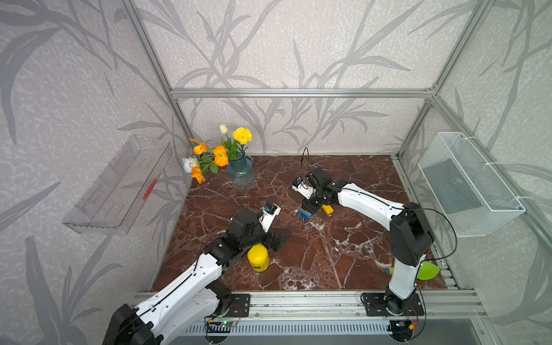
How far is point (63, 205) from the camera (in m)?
0.54
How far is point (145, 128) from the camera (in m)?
0.84
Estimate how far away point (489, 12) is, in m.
0.72
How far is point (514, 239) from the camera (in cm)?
64.6
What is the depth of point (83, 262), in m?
0.59
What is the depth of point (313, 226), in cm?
95.3
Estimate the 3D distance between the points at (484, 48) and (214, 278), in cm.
114.1
